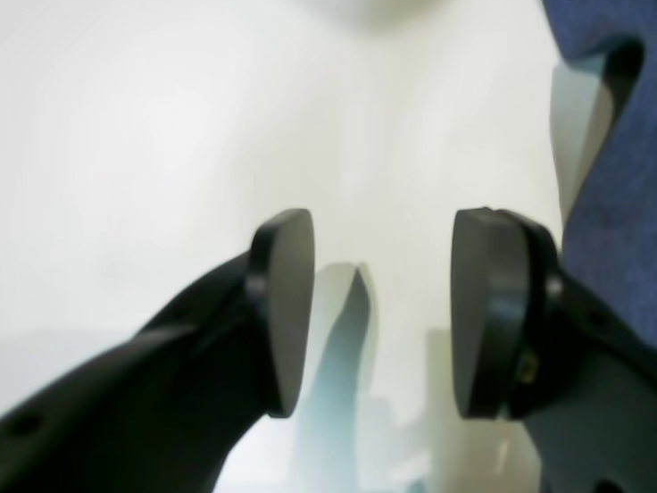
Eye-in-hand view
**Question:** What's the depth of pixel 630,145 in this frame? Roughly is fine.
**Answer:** 17 centimeters.

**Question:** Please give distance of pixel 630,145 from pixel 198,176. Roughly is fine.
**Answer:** 16 centimeters.

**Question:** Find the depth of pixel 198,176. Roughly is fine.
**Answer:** 19 centimeters.

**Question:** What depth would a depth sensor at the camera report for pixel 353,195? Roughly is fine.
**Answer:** 19 centimeters.

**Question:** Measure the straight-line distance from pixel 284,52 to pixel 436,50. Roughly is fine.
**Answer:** 6 centimeters.

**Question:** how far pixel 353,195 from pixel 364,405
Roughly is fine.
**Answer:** 8 centimeters.

